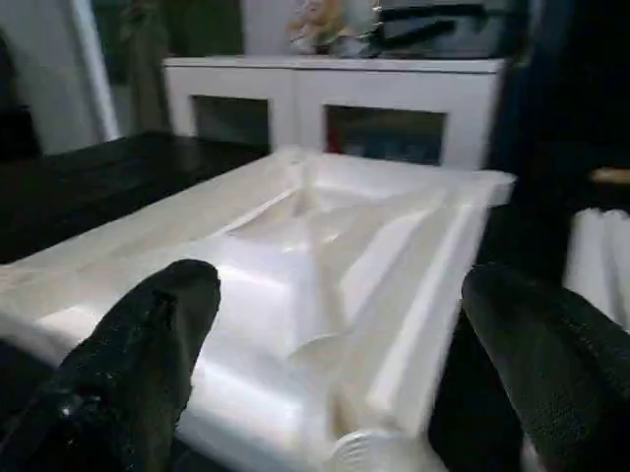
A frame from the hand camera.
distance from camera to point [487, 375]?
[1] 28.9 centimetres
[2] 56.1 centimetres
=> [1]
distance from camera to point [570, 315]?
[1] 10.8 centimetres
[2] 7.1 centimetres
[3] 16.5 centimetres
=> [2]
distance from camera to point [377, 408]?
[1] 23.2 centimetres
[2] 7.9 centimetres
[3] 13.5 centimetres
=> [1]
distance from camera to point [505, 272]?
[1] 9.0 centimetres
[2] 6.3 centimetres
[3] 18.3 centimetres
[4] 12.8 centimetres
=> [1]
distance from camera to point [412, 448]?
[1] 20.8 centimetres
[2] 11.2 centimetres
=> [1]
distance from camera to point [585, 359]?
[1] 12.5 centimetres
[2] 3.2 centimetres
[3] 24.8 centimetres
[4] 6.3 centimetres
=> [4]
